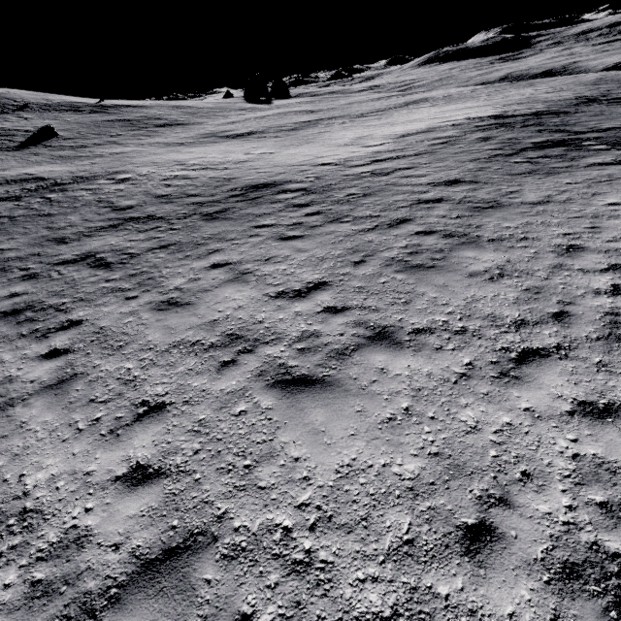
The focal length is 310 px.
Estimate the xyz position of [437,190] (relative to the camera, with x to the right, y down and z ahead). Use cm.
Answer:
(458, -433, 1122)

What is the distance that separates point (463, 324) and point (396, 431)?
2.52 metres

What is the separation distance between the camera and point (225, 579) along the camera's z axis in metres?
3.02

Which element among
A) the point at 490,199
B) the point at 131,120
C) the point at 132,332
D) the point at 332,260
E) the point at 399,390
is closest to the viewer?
the point at 399,390

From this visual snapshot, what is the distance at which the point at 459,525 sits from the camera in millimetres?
3113

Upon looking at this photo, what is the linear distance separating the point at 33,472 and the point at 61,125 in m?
49.1

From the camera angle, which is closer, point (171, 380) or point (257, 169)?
point (171, 380)

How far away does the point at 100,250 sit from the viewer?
35.2 feet

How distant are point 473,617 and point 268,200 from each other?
1303 cm

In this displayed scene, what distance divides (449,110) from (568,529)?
33903 millimetres

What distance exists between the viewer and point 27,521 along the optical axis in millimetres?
3736

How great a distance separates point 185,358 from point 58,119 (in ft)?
175

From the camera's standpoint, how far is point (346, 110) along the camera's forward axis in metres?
42.2

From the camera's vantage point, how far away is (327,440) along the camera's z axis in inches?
159

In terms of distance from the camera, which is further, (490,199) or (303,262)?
(490,199)

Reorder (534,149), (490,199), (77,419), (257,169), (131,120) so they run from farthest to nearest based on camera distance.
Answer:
1. (131,120)
2. (257,169)
3. (534,149)
4. (490,199)
5. (77,419)

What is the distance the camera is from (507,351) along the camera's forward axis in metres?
4.84

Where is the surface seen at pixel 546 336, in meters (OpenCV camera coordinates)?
(3.80, 0.41, 4.99)

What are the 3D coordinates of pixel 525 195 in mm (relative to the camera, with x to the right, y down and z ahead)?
(6841, -3660, 9883)

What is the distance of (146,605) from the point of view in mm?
2945

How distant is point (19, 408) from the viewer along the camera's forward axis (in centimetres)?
528

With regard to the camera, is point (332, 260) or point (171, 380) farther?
point (332, 260)

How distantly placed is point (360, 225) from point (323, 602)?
871 centimetres
